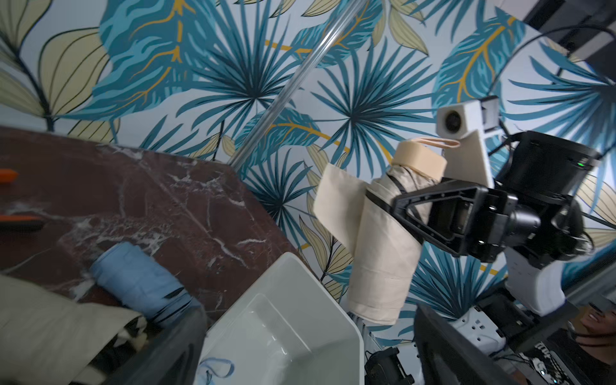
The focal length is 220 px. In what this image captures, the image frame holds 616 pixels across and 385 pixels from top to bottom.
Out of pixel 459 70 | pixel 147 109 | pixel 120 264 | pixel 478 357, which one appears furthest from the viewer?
pixel 459 70

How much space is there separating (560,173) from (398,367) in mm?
396

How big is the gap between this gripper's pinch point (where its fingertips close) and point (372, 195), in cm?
13.2

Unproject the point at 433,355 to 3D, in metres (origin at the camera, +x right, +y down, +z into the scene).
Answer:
(0.047, 0.057, 0.080)

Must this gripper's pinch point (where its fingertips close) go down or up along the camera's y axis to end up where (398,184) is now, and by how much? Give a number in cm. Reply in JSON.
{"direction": "up", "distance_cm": 5.7}

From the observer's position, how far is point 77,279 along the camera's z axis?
0.287 meters

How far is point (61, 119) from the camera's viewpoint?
0.431 meters

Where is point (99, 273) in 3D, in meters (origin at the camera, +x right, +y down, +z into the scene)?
(-0.278, 0.102, 0.288)

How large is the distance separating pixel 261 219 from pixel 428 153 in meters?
0.638

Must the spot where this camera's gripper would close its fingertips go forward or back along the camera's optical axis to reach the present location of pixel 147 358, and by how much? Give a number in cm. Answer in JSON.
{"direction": "back", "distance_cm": 3.0}

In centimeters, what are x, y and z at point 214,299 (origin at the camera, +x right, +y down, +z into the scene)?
(-17.7, 19.3, 41.0)

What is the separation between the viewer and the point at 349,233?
8.26 inches

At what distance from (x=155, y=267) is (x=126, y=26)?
42.1cm

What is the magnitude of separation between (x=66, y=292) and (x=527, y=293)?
674 millimetres

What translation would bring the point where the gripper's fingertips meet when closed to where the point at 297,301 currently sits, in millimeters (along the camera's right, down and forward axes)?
(-20, 156, 338)

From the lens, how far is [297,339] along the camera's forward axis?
434 mm

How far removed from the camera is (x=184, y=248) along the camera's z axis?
1.462ft

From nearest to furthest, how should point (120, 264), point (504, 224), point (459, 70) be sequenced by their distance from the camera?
point (504, 224), point (120, 264), point (459, 70)

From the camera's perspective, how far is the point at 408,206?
0.194 metres

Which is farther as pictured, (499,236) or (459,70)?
(459,70)

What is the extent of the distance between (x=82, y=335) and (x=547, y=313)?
2.157ft

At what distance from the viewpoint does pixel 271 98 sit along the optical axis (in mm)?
836

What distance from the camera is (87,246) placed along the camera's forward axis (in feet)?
1.054

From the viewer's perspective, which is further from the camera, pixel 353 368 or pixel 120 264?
pixel 353 368

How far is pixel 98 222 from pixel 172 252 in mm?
123

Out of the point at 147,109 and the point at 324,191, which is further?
the point at 147,109

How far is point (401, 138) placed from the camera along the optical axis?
2.355 ft
